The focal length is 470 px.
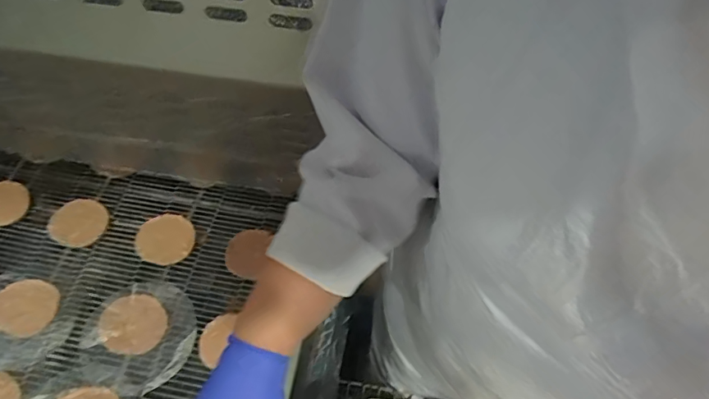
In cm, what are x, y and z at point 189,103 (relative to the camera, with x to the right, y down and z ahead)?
(-16.8, -9.8, 47.6)

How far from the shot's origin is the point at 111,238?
59.0 cm

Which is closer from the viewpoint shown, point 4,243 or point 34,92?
point 34,92

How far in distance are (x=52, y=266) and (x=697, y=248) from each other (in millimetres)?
641

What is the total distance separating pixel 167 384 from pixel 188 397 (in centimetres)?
2.6

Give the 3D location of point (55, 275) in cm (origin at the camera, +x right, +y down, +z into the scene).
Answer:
(-36.1, 9.2, 56.6)

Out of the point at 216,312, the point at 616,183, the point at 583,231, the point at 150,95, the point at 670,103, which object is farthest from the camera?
the point at 216,312

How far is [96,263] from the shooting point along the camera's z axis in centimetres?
57.5

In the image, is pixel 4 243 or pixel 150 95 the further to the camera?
pixel 4 243

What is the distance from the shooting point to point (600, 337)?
0.665ft

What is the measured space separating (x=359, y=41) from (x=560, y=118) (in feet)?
0.572

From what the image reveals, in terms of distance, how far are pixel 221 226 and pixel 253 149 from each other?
13.9 cm

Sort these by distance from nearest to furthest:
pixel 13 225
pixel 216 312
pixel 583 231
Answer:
pixel 583 231 < pixel 216 312 < pixel 13 225

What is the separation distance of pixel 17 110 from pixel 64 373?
299 mm

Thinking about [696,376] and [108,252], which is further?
[108,252]

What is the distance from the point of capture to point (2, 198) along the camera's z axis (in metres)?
0.602

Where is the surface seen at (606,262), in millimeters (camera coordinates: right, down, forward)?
(96, 24, 179)

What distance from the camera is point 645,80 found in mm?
149

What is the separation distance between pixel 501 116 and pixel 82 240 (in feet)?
1.830

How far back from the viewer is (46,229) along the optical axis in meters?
0.593

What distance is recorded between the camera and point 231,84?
438mm

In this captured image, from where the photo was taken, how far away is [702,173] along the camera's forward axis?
13.5 cm

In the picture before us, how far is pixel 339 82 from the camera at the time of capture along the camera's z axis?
341 mm
